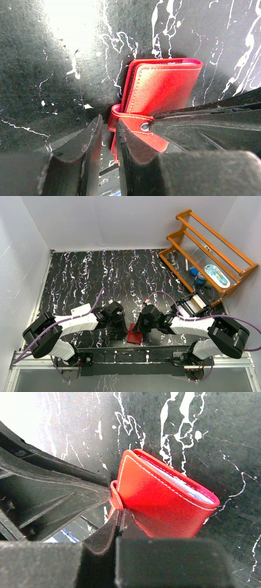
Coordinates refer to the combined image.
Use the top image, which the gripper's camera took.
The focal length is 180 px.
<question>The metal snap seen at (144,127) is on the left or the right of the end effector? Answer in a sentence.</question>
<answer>The side of the gripper that the metal snap seen at (144,127) is on is the right.</answer>
